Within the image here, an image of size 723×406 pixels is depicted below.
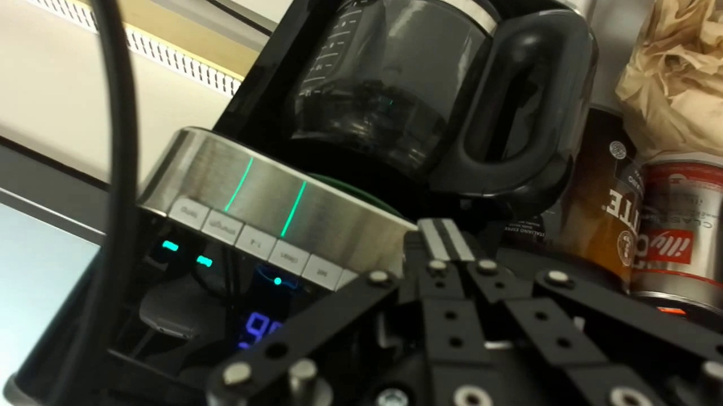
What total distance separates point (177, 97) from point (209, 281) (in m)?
0.554

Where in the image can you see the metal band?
(339,220)

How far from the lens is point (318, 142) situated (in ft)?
0.791

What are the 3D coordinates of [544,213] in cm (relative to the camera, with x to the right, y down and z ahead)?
(15.8, 0.9, 35.8)

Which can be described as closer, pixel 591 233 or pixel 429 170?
pixel 429 170

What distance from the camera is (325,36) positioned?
0.948 ft

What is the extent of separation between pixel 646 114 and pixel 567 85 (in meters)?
0.139

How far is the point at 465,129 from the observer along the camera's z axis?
0.238 metres

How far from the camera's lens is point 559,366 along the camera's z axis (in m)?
0.082

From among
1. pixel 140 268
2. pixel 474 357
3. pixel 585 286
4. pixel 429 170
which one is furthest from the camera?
pixel 429 170

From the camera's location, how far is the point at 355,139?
238 millimetres

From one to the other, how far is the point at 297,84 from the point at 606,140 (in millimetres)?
281

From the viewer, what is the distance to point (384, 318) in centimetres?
11.8

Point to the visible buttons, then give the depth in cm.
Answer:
(257,244), 18.2 cm

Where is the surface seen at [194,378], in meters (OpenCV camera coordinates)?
(-0.067, 0.070, 0.166)

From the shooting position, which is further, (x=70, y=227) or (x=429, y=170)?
(x=70, y=227)

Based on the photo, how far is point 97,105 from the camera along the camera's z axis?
614 millimetres

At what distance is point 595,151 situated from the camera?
0.369 meters

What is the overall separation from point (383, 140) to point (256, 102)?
3.74 inches
